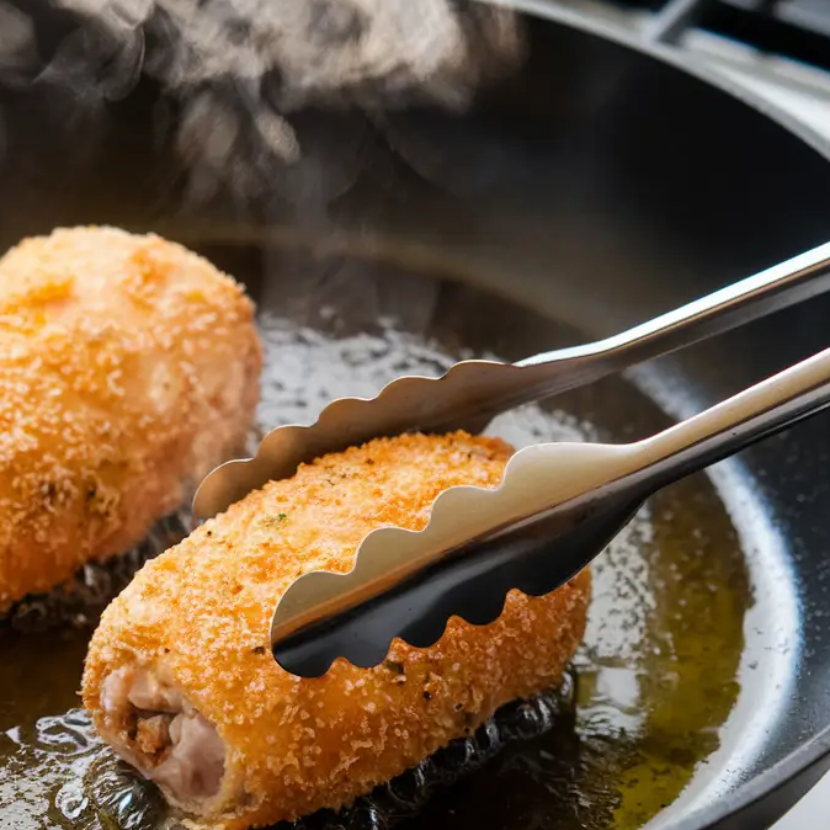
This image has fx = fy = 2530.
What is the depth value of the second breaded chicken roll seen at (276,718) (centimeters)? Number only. 46.2
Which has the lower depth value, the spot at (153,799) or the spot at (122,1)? spot at (153,799)
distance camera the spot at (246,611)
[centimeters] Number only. 46.8
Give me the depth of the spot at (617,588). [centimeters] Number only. 52.8
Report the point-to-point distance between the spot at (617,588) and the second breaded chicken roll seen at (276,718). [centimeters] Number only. 10.0
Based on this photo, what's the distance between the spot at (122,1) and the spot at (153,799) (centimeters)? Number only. 22.2
